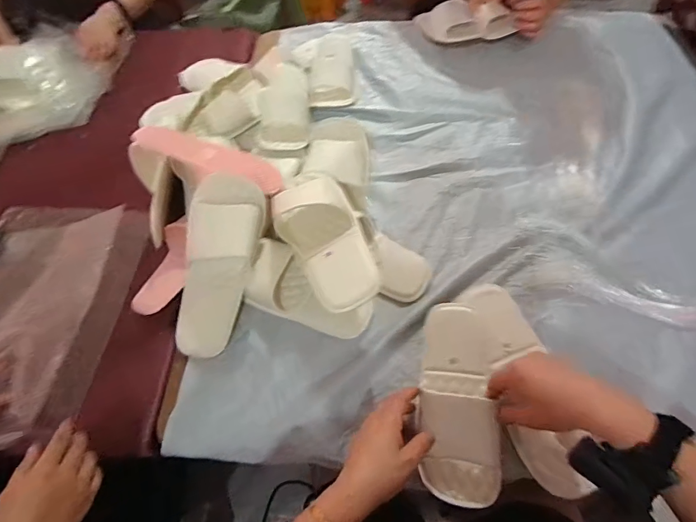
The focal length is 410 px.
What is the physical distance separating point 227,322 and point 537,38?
0.852 meters

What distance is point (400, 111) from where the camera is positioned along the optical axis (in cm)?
81.3

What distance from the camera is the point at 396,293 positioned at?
59.5cm

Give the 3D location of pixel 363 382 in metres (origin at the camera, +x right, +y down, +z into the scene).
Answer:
(0.020, 0.163, 0.551)

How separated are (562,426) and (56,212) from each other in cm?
93.2

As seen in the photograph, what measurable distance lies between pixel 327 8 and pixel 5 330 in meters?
2.111

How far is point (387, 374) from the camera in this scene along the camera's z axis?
1.811ft

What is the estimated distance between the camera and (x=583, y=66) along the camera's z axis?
84.5 centimetres

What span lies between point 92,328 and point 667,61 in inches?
45.52

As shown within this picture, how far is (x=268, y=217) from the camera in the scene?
612 mm

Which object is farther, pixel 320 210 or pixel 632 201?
pixel 632 201

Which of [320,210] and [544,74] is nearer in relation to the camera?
[320,210]

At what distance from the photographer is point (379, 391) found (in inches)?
21.28

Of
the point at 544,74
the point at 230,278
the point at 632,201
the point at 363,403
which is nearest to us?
the point at 363,403

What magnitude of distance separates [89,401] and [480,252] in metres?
0.602

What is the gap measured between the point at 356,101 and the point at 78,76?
0.634 m

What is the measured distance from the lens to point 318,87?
0.829 meters

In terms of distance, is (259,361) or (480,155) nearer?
(259,361)

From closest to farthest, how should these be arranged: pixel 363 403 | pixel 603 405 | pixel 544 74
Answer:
1. pixel 603 405
2. pixel 363 403
3. pixel 544 74

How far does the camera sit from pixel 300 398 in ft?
1.771

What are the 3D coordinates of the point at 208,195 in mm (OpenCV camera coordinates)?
(-203, -95, 591)

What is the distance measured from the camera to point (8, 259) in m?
0.728

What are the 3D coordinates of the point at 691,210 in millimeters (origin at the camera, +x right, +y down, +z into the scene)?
(551, -82, 660)
